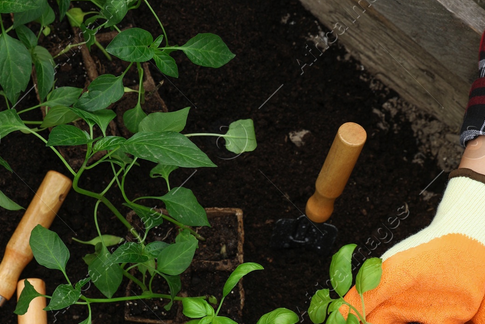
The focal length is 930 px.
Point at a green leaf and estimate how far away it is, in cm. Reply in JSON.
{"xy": [167, 149], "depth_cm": 60.5}
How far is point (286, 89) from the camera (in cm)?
81.0
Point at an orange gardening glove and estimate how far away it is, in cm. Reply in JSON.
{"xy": [434, 293], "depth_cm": 63.6}
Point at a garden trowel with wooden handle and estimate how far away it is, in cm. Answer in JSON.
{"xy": [323, 197], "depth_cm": 72.2}
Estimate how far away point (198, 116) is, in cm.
79.3
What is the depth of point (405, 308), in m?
0.64
